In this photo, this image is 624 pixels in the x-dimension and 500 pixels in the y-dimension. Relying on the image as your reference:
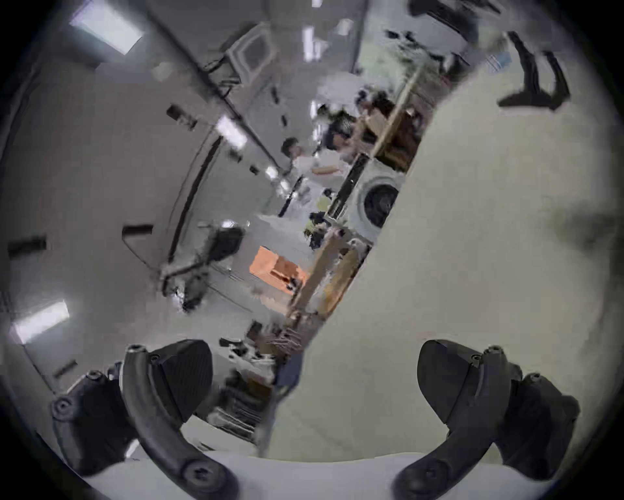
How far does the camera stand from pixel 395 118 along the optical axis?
3.885 ft

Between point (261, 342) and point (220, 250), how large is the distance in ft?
9.785

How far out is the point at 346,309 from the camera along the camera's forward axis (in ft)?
2.517

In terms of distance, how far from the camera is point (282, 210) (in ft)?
30.189

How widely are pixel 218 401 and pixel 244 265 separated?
15.014ft

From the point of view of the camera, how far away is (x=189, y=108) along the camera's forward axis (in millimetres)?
3153

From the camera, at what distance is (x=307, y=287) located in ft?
4.873

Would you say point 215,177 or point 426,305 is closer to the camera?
point 426,305

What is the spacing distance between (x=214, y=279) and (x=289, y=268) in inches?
112.15

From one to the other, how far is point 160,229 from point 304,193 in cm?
661.8

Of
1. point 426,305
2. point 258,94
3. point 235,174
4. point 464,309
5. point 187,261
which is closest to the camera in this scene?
point 464,309

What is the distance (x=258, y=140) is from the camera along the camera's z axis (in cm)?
469.0

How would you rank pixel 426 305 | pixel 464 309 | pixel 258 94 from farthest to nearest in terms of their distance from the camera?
pixel 258 94 > pixel 426 305 > pixel 464 309

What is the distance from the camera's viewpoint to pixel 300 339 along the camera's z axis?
400.4cm

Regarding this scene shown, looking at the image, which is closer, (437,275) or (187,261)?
(437,275)

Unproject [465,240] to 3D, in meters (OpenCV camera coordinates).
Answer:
(0.302, -0.020, 0.284)

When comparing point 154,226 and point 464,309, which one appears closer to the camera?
point 464,309

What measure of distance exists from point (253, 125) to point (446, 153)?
803.7 centimetres

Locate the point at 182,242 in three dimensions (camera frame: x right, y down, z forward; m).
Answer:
(-4.852, -0.304, 5.836)

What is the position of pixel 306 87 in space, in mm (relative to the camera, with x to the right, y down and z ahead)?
(-199, -6088, 5181)

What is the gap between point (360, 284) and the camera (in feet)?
2.540

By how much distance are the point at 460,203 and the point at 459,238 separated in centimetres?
10.4

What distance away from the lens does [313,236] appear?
2807 millimetres
